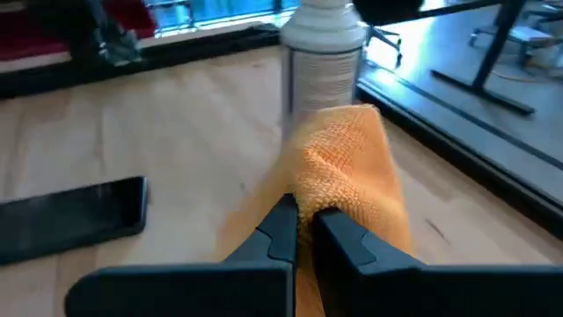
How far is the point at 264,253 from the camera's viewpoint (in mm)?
62

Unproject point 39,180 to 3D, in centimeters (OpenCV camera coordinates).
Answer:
(-27.5, 2.5, 31.8)

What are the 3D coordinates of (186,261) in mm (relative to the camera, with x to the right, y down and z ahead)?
(-81, 87, 241)

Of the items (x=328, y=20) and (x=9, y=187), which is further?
(x=9, y=187)

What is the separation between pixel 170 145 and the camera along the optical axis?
363 millimetres

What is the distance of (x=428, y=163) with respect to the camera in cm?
33.9

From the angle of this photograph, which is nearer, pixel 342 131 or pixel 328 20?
pixel 342 131

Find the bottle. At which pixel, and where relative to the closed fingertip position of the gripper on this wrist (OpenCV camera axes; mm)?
(325, 53), offset (20, -93, 89)

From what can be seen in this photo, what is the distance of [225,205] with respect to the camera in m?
0.286

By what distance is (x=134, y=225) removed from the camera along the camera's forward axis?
10.30 inches

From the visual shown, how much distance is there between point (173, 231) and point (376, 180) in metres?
0.214

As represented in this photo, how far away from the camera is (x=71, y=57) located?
517mm

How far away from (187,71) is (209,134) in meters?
0.218

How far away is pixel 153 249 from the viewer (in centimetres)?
24.8

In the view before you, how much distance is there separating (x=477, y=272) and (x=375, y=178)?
76mm

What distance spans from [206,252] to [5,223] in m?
0.196

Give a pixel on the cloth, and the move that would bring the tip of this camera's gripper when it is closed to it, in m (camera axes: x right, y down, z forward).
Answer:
(352, 167), offset (0.016, -0.015, -0.004)

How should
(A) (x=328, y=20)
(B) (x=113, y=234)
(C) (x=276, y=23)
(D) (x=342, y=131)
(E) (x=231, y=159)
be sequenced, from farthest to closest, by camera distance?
(C) (x=276, y=23), (E) (x=231, y=159), (B) (x=113, y=234), (A) (x=328, y=20), (D) (x=342, y=131)

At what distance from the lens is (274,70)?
532 millimetres
